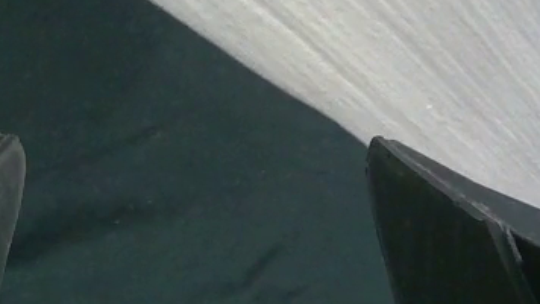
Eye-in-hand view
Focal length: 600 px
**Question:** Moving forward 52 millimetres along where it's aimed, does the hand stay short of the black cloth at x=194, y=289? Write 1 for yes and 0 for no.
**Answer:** 0

